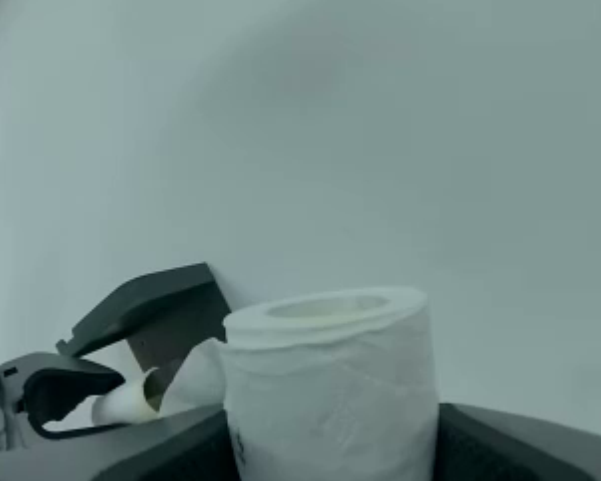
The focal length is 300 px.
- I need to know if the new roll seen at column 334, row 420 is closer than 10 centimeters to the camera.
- Yep.
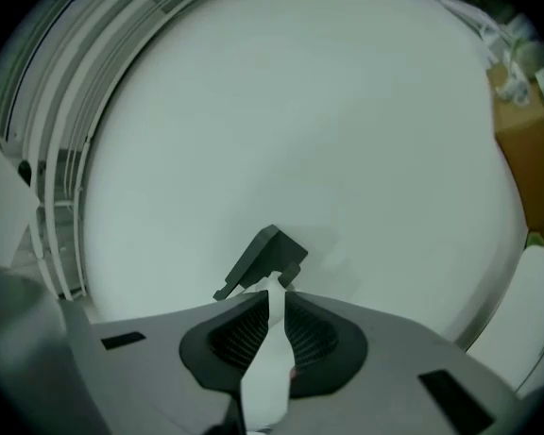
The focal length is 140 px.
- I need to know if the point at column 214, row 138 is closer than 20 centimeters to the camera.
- Nope.
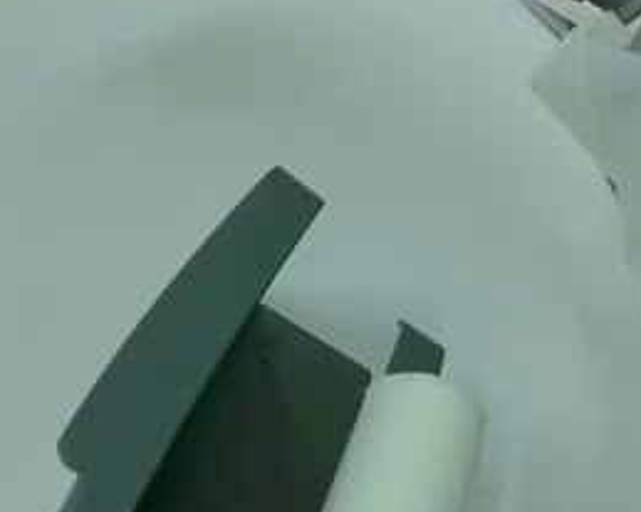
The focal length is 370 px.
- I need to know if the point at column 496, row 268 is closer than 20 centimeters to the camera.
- Nope.
